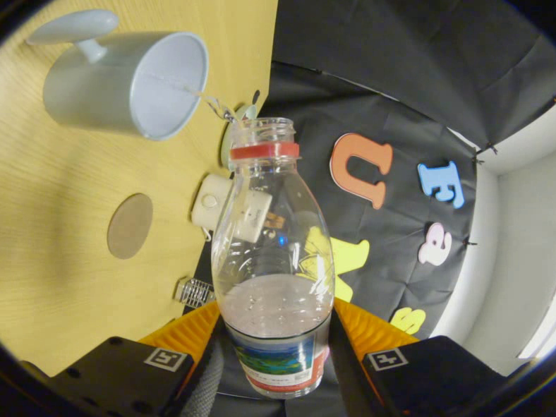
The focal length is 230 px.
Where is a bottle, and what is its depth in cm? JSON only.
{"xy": [272, 260], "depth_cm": 9.2}
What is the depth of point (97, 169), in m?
0.22
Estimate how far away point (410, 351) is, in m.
0.06
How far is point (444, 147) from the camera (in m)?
1.09
